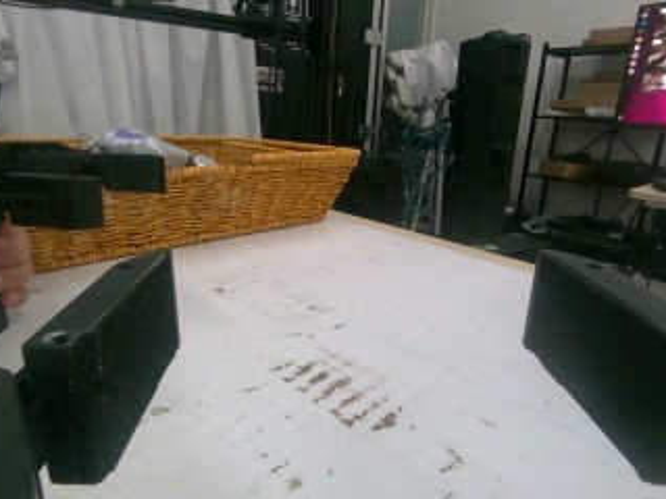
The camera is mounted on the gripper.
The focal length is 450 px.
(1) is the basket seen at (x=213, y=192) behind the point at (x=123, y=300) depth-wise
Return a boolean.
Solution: True
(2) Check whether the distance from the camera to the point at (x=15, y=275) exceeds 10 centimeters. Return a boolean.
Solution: True
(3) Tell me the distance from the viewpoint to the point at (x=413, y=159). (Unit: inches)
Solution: 93.5 inches.
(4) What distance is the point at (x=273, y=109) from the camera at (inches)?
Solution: 82.7 inches.
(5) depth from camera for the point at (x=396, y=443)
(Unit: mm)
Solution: 191 millimeters.
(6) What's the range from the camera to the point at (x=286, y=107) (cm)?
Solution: 214.8 centimeters.
